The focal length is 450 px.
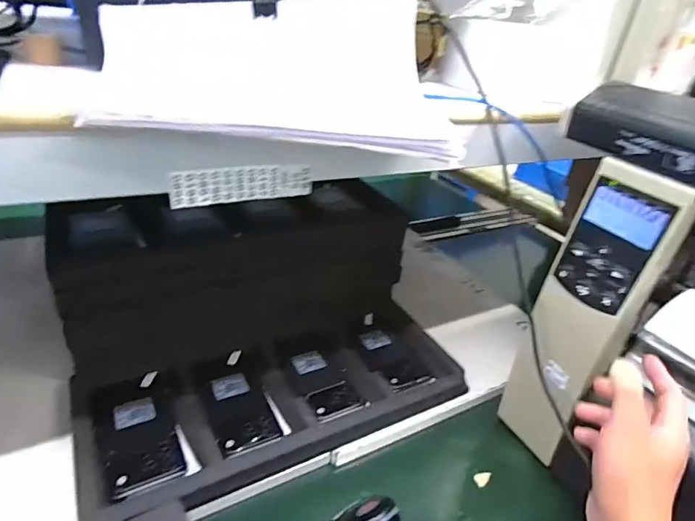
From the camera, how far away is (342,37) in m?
0.449

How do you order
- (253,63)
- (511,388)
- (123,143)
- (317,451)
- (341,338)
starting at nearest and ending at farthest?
(123,143) → (253,63) → (317,451) → (511,388) → (341,338)

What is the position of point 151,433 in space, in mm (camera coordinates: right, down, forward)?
(-222, 197, 519)

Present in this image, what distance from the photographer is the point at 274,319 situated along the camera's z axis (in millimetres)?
663

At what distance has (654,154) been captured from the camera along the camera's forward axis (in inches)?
16.17

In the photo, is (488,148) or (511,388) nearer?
(488,148)

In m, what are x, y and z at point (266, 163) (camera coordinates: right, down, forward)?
(-0.069, -0.083, 0.387)

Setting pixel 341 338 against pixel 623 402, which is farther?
pixel 341 338

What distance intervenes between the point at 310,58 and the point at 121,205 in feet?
1.308

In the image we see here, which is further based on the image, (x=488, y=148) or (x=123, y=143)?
(x=488, y=148)

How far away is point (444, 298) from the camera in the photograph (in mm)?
918

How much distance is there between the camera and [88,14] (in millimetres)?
411

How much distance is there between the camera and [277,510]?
0.493 metres

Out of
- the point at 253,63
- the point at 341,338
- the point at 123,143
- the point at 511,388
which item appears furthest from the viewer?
the point at 341,338

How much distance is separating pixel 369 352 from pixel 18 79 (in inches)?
20.10

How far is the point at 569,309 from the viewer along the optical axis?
0.489 meters

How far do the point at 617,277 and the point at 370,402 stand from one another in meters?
0.327

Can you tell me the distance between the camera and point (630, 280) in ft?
1.413

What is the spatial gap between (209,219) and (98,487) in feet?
1.230

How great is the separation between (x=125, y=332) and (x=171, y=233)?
14.5cm

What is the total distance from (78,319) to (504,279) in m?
1.176

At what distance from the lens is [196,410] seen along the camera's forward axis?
0.555 meters

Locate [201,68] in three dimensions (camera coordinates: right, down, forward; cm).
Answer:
(-13.7, -18.0, 42.9)
